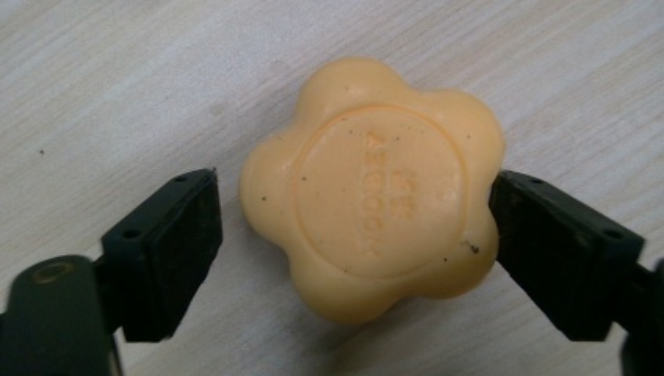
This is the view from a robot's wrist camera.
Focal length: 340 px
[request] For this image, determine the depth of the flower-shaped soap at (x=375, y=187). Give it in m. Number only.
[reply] 0.077
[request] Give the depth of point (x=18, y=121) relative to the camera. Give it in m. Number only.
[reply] 0.111
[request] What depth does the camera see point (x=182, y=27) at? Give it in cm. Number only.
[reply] 10.9
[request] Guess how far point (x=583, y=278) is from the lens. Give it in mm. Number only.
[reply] 65
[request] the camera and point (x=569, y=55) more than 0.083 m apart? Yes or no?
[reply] Yes
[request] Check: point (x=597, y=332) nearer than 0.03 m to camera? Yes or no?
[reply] No
